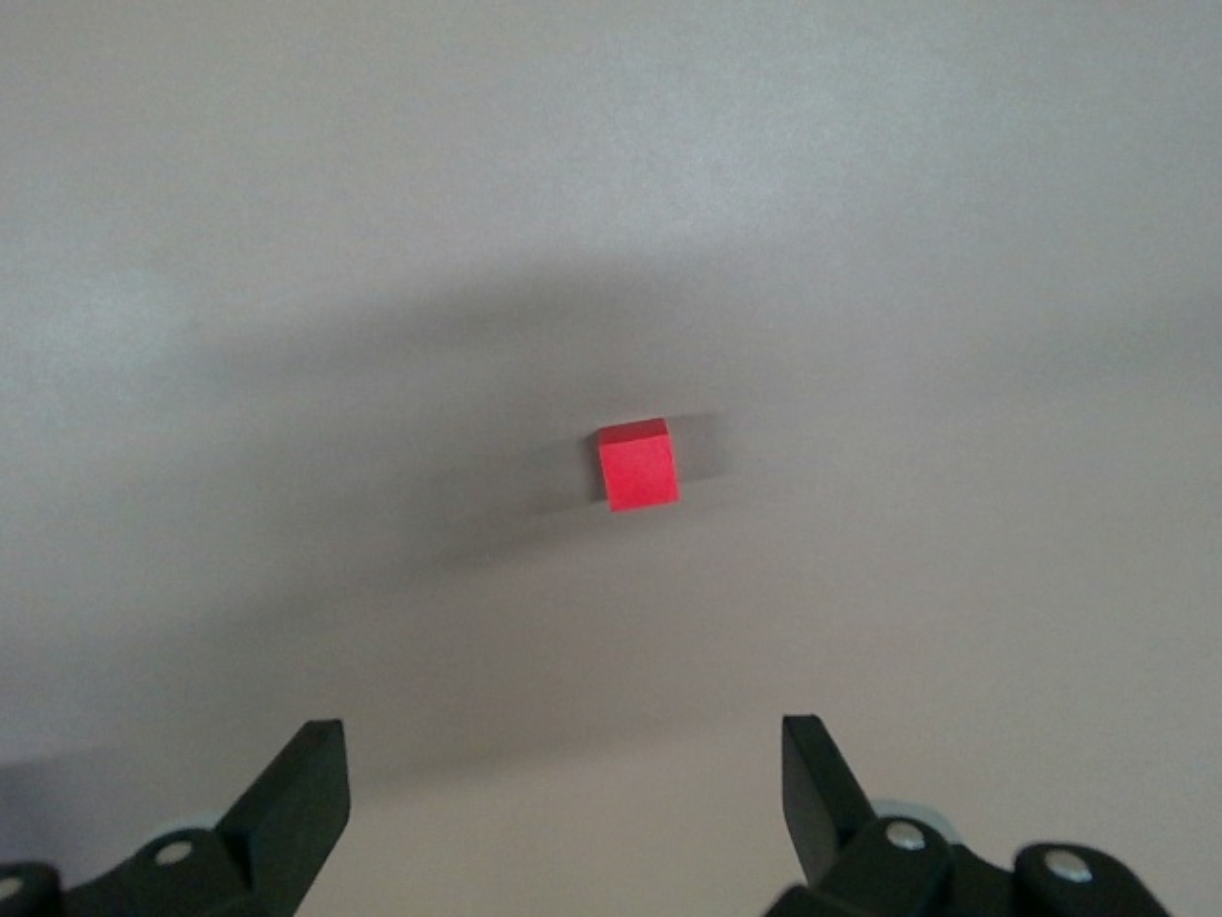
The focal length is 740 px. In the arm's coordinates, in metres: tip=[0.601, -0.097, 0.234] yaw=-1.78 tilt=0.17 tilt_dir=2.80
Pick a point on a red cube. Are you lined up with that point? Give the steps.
Red cube: pixel (634, 449)
Going straight down, the gripper lands at: (598, 464)
Offset right in the picture ≈ 0.018 m
Offset up in the picture ≈ 0.007 m
Picture right, in the arm's axes = (cos(yaw), sin(yaw)) = (cos(-1.78), sin(-1.78)) = (-0.208, -0.978)
Picture up, in the arm's axes = (-sin(yaw), cos(yaw)) = (0.978, -0.208)
Move = offset right · picture right + offset up · picture up = 0.018 · (-0.208, -0.978) + 0.007 · (0.978, -0.208) = (0.003, -0.019) m
Goal = tip + move = (0.601, -0.097) + (0.003, -0.019) = (0.604, -0.116) m
Length of the move = √(0.003² + (-0.019)²) = 0.019 m
Lined up (within 0.02 m)? 0.019 < 0.02, so yes
